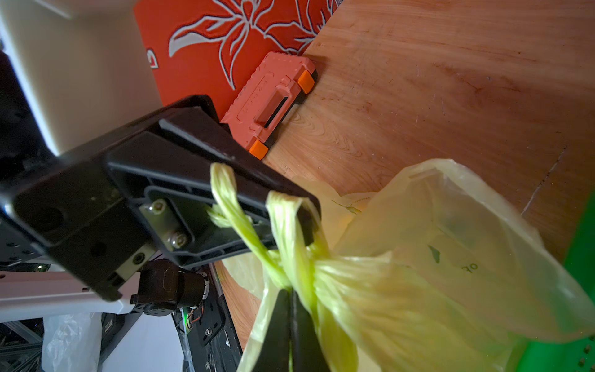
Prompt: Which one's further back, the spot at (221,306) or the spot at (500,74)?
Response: Probably the spot at (221,306).

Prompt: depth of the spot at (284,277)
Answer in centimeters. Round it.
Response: About 9 cm from the camera.

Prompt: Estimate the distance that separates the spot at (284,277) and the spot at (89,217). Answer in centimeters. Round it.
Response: Best guess: 9 cm.

